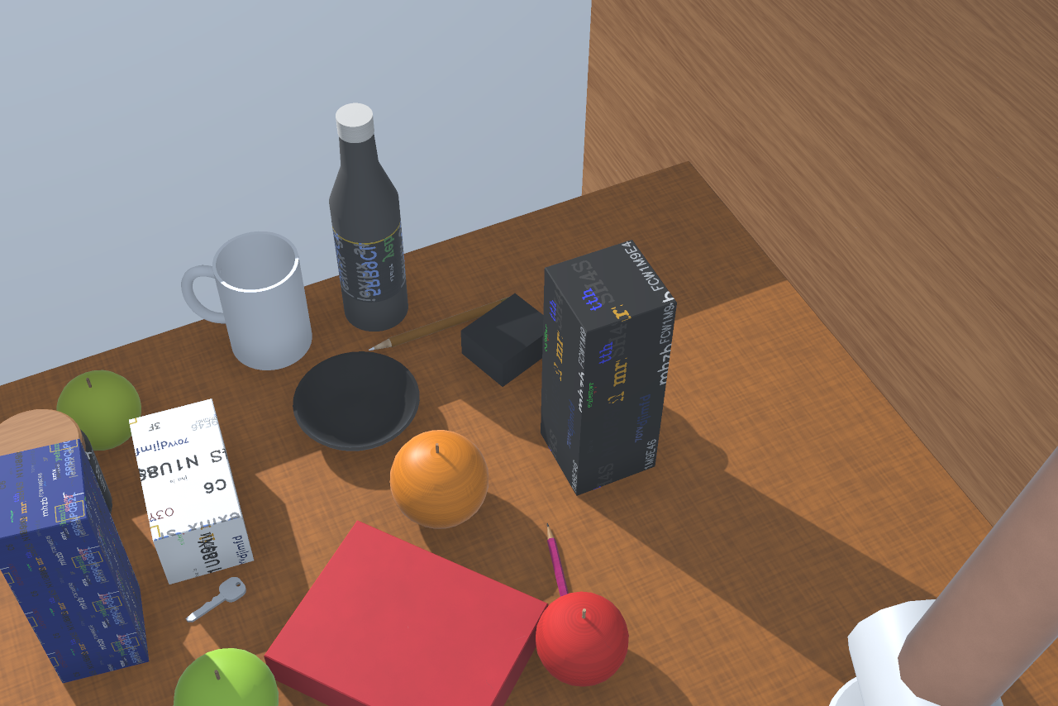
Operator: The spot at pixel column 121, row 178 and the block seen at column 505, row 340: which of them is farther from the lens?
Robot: The spot at pixel column 121, row 178
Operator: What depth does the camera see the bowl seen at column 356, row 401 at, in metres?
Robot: Approximately 1.19m
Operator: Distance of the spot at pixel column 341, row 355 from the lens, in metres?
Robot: Approximately 1.20m
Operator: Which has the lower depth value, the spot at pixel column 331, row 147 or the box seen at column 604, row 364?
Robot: The box seen at column 604, row 364
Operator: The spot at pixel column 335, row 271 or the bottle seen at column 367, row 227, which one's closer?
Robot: The bottle seen at column 367, row 227
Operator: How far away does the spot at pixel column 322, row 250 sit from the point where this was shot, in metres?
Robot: Approximately 1.61m
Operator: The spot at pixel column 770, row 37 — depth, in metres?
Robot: Approximately 3.02m
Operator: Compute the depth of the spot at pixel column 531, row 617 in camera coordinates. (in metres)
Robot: Approximately 1.02m
